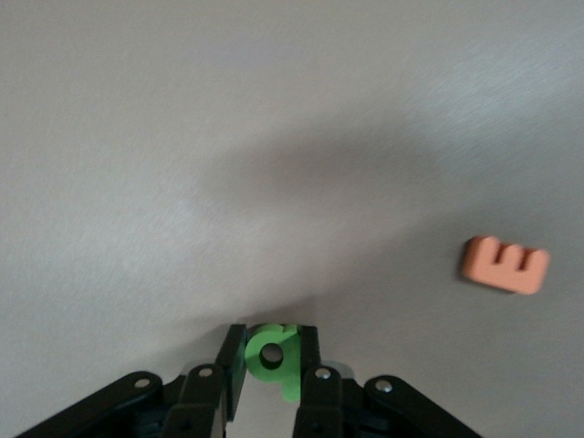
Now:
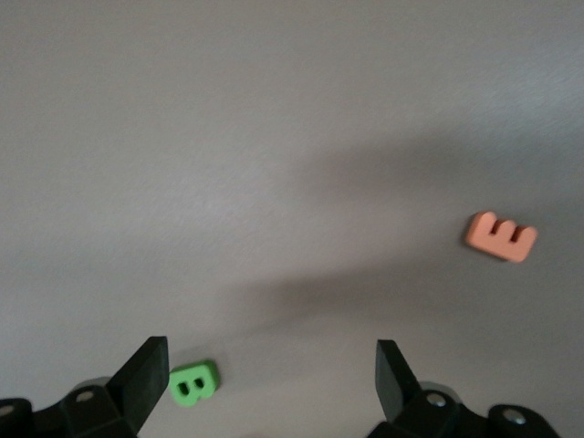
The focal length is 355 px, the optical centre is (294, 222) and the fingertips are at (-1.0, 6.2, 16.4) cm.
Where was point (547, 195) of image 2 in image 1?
[554, 208]
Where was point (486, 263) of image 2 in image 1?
[492, 299]
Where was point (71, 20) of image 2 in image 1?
out of view
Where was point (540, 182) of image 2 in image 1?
[544, 192]
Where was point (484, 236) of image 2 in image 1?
[486, 267]
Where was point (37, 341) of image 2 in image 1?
out of view
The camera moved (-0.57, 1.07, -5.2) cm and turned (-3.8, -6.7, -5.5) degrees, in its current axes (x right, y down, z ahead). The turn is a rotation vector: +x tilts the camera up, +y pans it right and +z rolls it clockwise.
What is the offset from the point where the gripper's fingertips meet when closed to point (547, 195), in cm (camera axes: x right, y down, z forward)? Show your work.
In image 1: (554, 208)
Lens distortion: small
Corrected for the turn = (554, 208) rotated by (3.8, 6.7, 5.5) degrees = (626, 212)
Shift in x = 626 - 547 = 79 px
Pixels from centre = 626 - 294 = 332 px
Depth = (focal length · move right - pixels from centre · move ahead) / shift = (355 · (-0.57) - 332 · (-5.2)) / 79 = (-202.35 - (-1726.4)) / 79 = 1524.05 / 79 = 19.3 cm
Right of the camera ≈ 13.9 cm
Down from the camera ≈ -1.5 cm
Offset = (right, down, depth) - fingertips = (13.9, -1.5, 19.3) - (-1.0, 6.2, 16.4) = (14.9, -7.7, 2.9) cm
Between the fingers? no
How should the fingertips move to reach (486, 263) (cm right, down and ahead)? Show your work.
In image 1: (492, 299)
Lens distortion: small
Corrected for the turn = (492, 299) rotated by (3.8, 6.7, 5.5) degrees = (539, 301)
Shift in x = 539 - 486 = 53 px
Pixels from centre = 539 - 294 = 245 px
Depth = (focal length · move right - pixels from centre · move ahead) / shift = (355 · (-0.57) - 245 · (-5.2)) / 53 = (-202.35 - (-1274)) / 53 = 1071.65 / 53 = 20.2 cm
Right of the camera = (x - centre x) · depth / focal length = (486 - 294) · 20.2 / 355 = 10.9 cm
Down from the camera = (y - centre y) · depth / focal length = (263 - 222) · 20.2 / 355 = 2.3 cm
Offset = (right, down, depth) - fingertips = (10.9, 2.3, 20.2) - (-1.0, 6.2, 16.4) = (11.9, -3.9, 3.8) cm
Between the fingers? no
